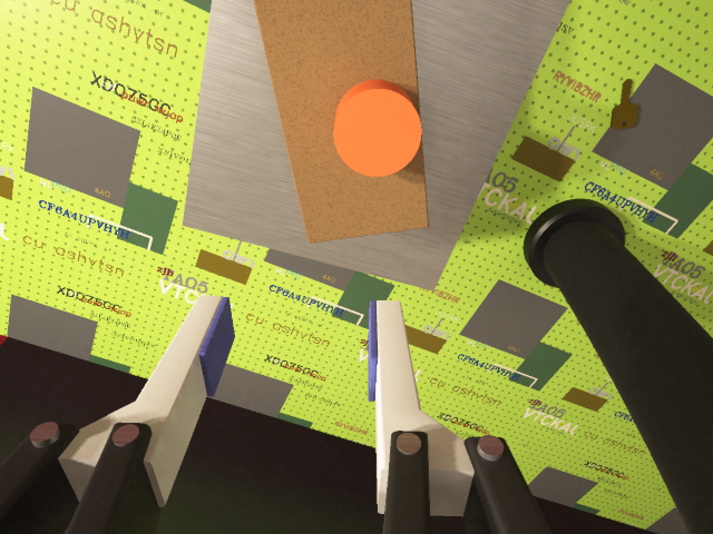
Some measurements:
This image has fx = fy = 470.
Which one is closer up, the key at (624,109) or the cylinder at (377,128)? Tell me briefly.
The cylinder is closer to the camera.
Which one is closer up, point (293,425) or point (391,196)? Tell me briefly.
Point (391,196) is closer to the camera.
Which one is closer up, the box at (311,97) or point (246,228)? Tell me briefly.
The box at (311,97) is closer to the camera.
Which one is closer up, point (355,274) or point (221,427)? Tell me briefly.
Point (355,274) is closer to the camera.
